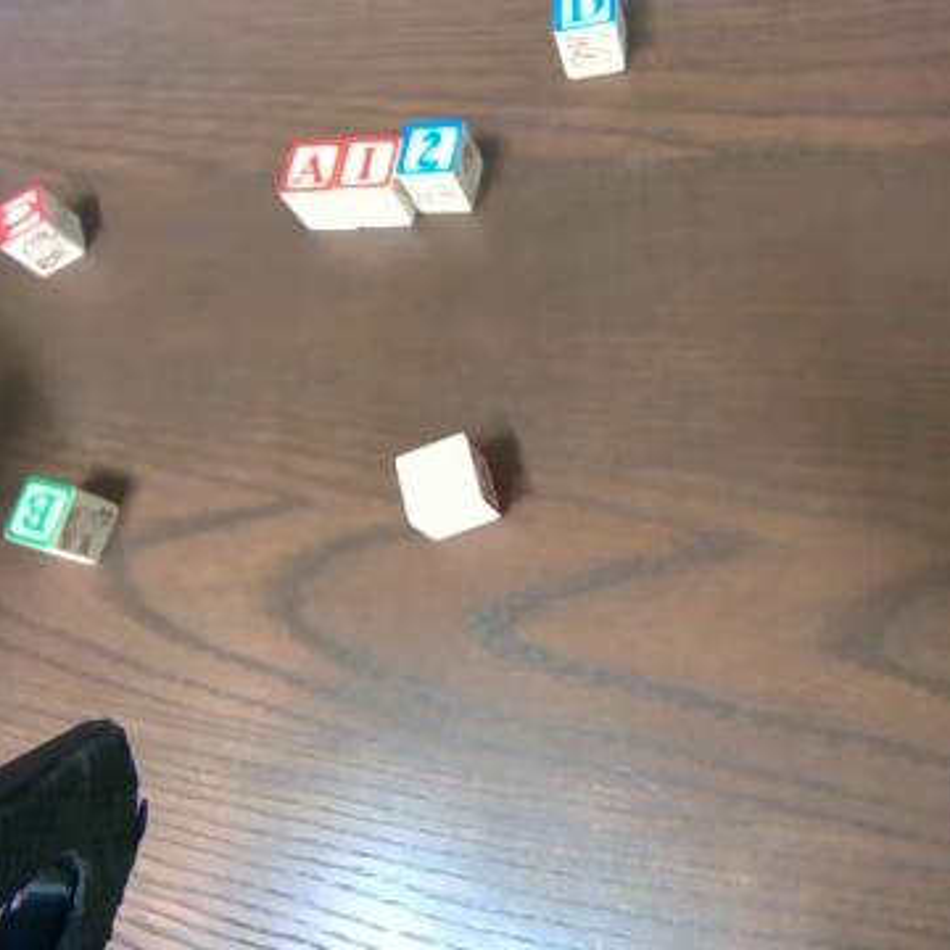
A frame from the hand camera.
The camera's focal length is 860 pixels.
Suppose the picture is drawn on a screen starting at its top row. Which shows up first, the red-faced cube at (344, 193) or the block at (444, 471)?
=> the red-faced cube
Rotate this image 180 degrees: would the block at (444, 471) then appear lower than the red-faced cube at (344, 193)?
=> no
